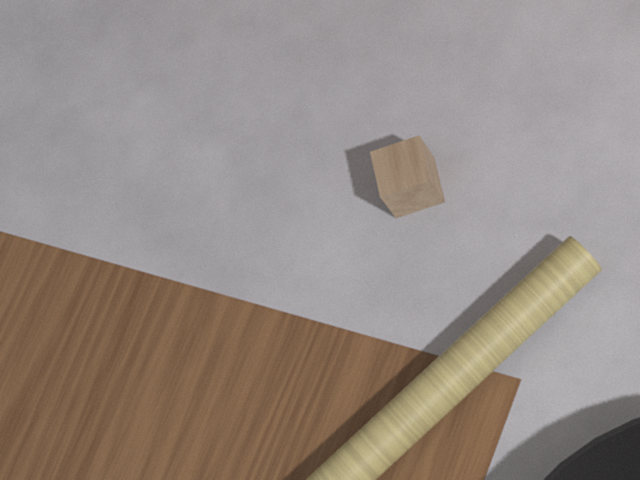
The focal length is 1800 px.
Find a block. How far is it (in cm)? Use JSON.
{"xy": [407, 176], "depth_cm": 99.1}
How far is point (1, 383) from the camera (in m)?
1.064
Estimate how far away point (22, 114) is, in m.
1.139
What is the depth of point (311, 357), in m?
1.000
